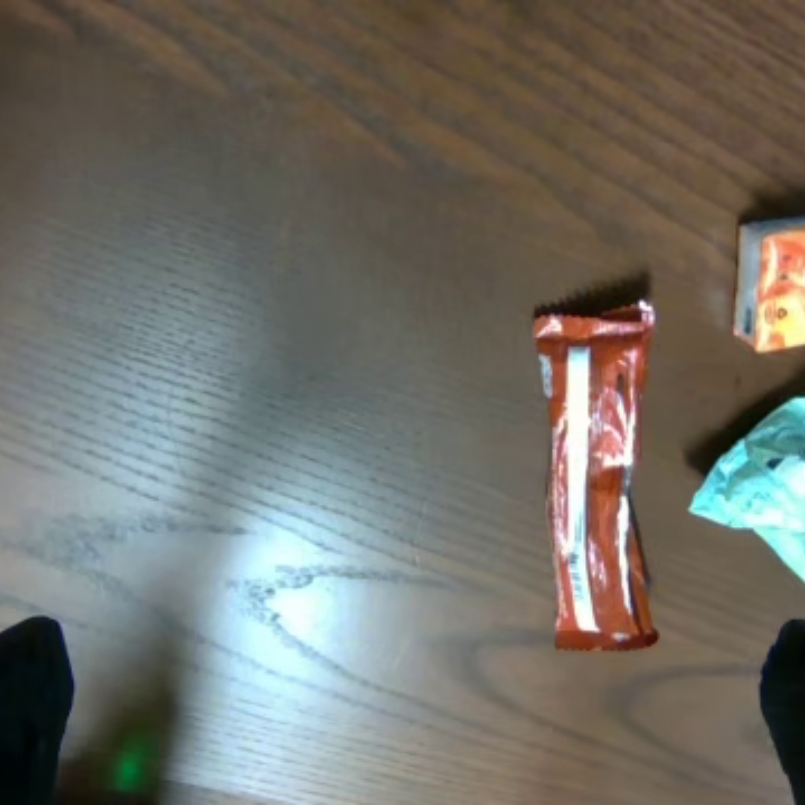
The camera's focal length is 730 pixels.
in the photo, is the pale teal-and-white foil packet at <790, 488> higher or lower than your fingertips The pale teal-and-white foil packet at <790, 488> is higher in the photo.
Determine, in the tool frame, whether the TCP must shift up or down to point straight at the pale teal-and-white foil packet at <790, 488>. Move down.
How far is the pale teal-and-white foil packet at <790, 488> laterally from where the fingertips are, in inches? 6.5 in right, approximately.
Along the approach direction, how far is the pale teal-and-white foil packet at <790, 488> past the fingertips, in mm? About 198 mm.
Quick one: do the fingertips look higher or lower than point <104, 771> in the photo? In the photo, the fingertips appear higher than point <104, 771>.
